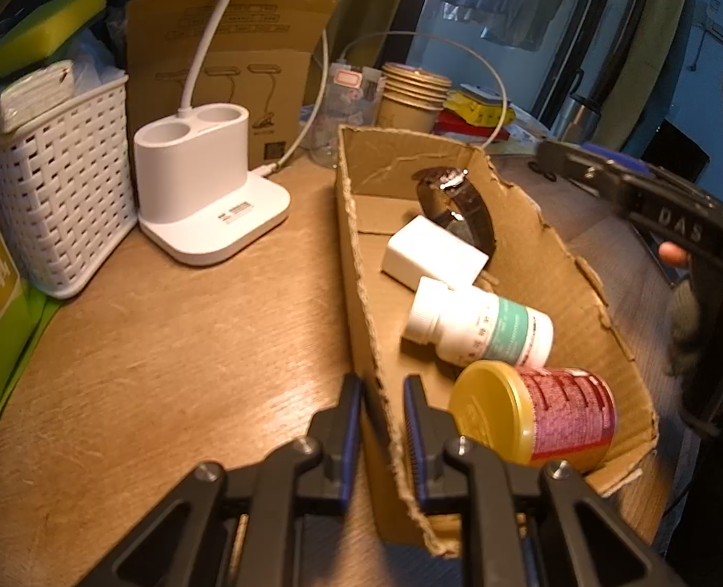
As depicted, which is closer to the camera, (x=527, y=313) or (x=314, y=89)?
(x=527, y=313)

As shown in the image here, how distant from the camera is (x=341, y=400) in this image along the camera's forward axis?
10.2cm

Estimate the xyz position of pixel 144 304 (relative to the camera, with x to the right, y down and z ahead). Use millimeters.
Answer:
(-129, 5, 158)

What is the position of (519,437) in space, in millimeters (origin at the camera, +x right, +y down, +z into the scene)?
(52, 48, 89)

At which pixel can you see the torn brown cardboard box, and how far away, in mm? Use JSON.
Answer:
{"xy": [365, 303], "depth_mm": 109}

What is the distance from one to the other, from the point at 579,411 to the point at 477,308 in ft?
0.23

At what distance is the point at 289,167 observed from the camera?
292 millimetres

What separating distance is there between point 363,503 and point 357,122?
291 millimetres

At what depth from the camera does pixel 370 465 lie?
0.12 m

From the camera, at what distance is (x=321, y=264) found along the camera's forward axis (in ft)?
0.69

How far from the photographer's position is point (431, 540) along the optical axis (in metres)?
0.06

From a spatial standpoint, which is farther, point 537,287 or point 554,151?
point 537,287

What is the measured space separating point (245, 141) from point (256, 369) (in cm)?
16.8

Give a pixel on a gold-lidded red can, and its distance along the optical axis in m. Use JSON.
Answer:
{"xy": [535, 412], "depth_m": 0.093}

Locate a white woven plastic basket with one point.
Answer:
(63, 188)

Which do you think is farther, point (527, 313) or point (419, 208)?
point (419, 208)

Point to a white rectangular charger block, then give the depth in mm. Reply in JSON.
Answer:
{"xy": [433, 253], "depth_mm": 190}

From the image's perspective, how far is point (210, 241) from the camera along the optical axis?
185 millimetres

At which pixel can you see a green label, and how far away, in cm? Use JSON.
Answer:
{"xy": [507, 331], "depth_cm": 14.1}

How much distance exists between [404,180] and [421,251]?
0.351 feet

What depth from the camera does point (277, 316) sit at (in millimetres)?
175

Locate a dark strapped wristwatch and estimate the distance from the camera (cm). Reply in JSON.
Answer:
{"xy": [459, 204], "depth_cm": 19.6}

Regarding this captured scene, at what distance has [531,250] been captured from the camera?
187 millimetres
